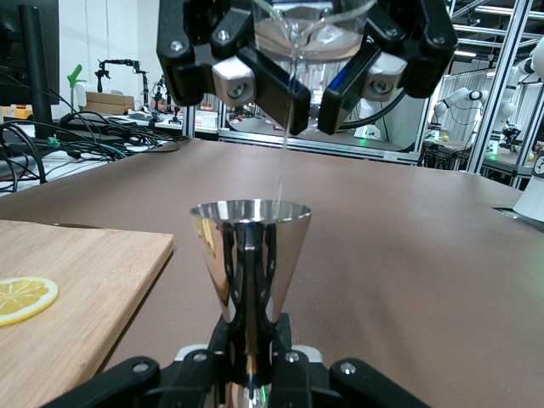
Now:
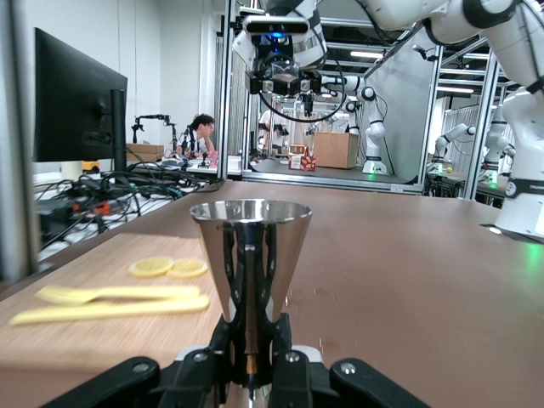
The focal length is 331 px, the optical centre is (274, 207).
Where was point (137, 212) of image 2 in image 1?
[39, 178]
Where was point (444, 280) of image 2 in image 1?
[466, 314]
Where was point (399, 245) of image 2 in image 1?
[395, 240]
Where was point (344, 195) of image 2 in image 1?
[330, 162]
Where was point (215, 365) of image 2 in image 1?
on the gripper
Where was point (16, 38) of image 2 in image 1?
out of view
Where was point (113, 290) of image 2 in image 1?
out of view
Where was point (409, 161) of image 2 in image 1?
[405, 126]
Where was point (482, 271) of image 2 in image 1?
[517, 292]
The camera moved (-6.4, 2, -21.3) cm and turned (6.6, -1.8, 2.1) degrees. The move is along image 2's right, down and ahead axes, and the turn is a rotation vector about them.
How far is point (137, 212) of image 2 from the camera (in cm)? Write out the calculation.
In image 1: (39, 178)
Lens distortion: small
Corrected for the turn = (39, 178) rotated by (-6.6, 1.8, -2.1) degrees = (55, 225)
Parallax in x = 55 - 137 = -82 px
Pixels from centre = 55 - 274 = -219 px
Depth = (focal length · move right - pixels from centre · move ahead) / parallax = (331 · (-6.4) - (-219) · (-21.3)) / (-82) = (-2118.4 - 4664.7) / (-82) = -6783.1 / (-82) = 82.7 cm
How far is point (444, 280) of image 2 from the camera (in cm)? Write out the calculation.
In image 1: (466, 314)
Lens distortion: small
Corrected for the turn = (466, 314) rotated by (-6.6, 1.8, -2.1) degrees = (494, 353)
Parallax in y = 353 - 280 = 73 px
Pixels from centre = 353 - 207 = 146 px
Depth = (focal length · move down - pixels from centre · move ahead) / parallax = (331 · 2 - 146 · (-21.3)) / 73 = (662 - (-3109.8)) / 73 = 3771.8 / 73 = 51.7 cm
